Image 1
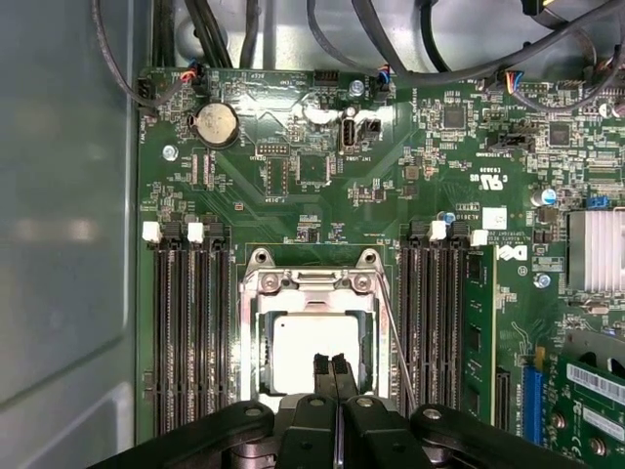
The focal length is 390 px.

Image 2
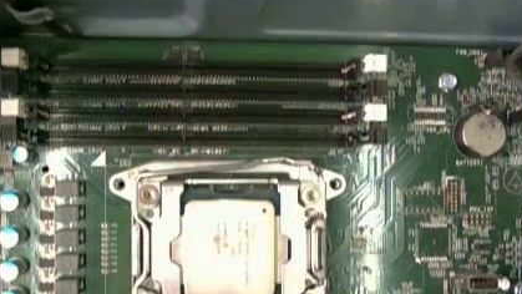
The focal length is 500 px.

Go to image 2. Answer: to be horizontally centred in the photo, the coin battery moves left.
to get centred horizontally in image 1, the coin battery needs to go right.
